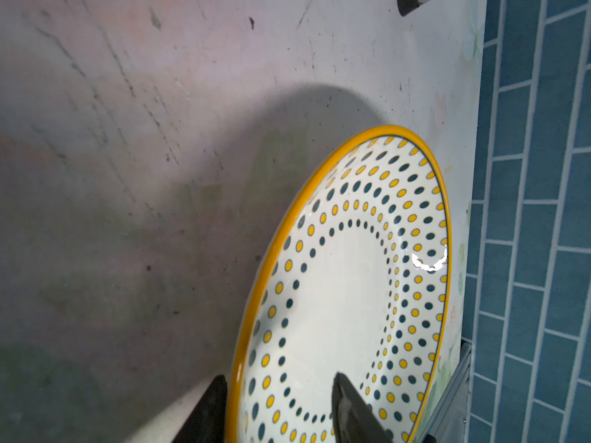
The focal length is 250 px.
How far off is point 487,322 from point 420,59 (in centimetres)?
46.2

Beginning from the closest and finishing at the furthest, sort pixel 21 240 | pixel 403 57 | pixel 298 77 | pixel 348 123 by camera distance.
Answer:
pixel 21 240, pixel 298 77, pixel 348 123, pixel 403 57

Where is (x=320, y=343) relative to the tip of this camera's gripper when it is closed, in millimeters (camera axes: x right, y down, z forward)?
(21, 13, 56)

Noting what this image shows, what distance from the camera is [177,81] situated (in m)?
0.085

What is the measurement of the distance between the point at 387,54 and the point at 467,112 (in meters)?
0.214

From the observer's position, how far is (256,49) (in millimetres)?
106

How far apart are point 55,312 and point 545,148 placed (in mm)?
539

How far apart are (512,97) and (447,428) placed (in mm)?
494

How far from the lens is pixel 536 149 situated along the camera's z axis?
38.8 cm

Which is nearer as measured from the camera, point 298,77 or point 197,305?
point 197,305

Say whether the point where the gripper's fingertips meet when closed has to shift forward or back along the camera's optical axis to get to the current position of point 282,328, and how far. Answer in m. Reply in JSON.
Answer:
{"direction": "forward", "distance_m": 0.031}

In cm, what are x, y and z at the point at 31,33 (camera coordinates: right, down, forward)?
(-6.5, -4.4, 6.0)

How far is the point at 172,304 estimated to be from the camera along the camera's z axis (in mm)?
87

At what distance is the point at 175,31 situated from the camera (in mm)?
84

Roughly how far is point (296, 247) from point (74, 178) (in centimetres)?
8.9

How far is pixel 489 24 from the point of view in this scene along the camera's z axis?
0.397 meters

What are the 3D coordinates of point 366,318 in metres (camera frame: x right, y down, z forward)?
(0.053, 0.069, 0.187)

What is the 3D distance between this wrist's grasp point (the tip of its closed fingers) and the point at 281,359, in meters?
0.033

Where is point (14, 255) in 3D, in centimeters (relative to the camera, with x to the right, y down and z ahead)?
(-7.2, 0.8, 5.9)

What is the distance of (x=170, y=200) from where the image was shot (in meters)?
0.085

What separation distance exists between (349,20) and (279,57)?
63 mm

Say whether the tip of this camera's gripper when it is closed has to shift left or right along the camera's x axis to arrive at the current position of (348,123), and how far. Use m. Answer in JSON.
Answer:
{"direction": "right", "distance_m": 0.037}

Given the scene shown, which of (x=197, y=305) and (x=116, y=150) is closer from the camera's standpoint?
(x=116, y=150)

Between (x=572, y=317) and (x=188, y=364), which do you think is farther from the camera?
(x=572, y=317)

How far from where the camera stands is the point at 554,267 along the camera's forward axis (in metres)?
0.398

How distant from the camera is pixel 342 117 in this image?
151mm

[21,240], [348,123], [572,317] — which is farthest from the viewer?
[572,317]
